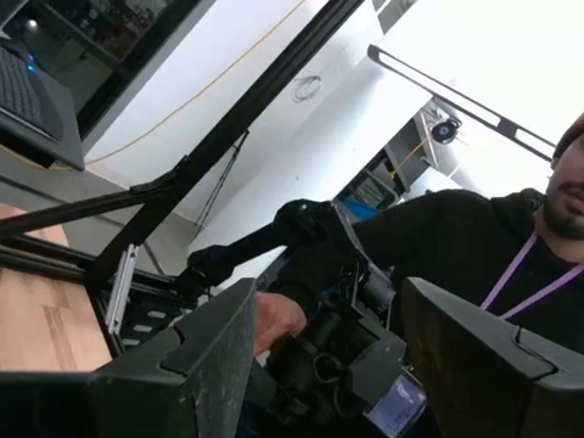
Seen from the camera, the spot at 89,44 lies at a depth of 284 cm.
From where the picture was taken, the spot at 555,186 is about 61 cm away.
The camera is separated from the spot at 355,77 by 314 cm.
